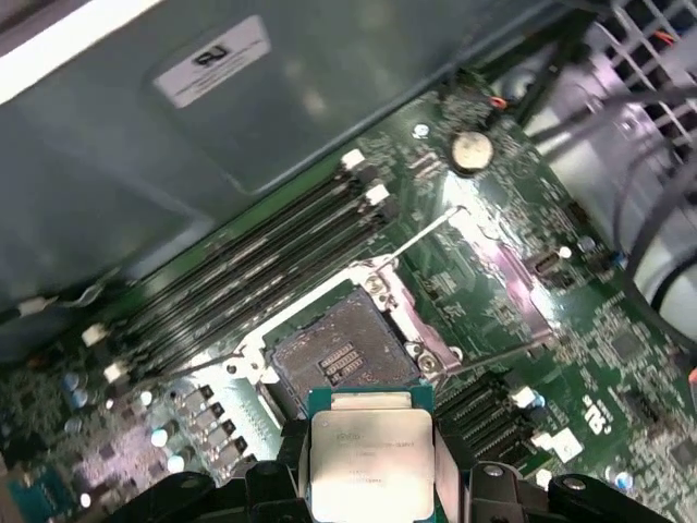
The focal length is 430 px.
Prompt: depth from camera for the cpu located at x=370, y=463
In inches, please. Leave out the unit.
Response: 5.9

Prompt: What is the direct line distance between the point at x=579, y=124 and the point at x=502, y=376? In inches, please. Leave out the unit.
Response: 5.7

Prompt: Please report the distance between the lens and the point at x=579, y=124. In inches, please. Leave out the unit.
Response: 9.3

